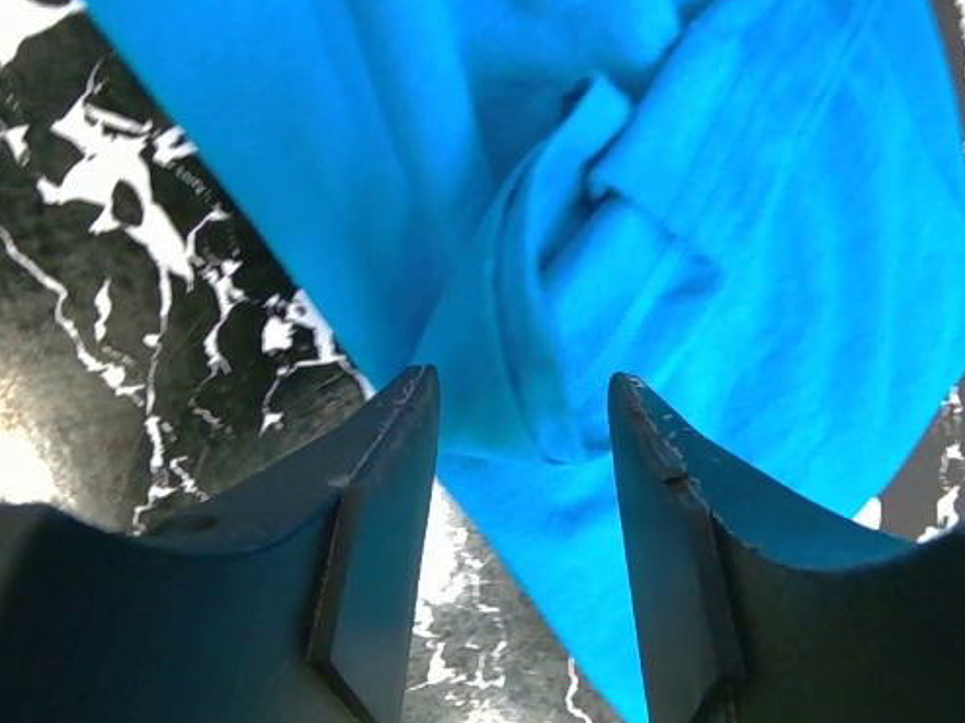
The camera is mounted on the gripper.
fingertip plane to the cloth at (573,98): 6.3 cm
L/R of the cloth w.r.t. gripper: right
